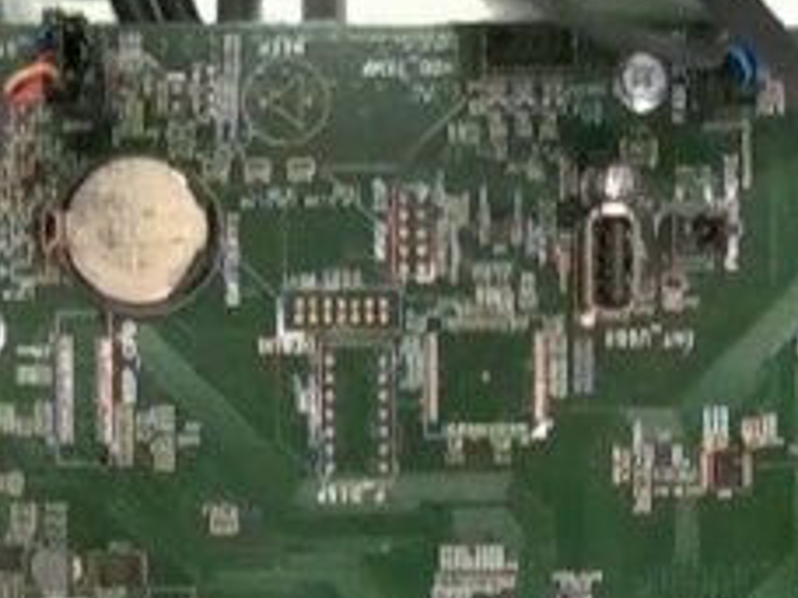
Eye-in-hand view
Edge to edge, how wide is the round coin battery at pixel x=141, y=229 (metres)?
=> ~0.021 metres
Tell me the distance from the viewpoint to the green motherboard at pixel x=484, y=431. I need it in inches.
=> ~7.9 inches
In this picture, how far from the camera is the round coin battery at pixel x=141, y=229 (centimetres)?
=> ~19.3 centimetres
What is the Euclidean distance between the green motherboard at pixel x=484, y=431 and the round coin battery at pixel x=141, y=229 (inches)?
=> ~2.2 inches
